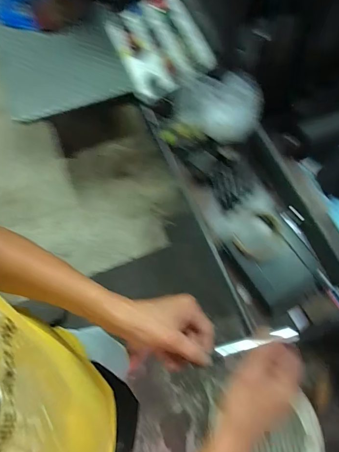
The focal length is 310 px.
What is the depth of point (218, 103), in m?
0.560
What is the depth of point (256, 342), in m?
0.389
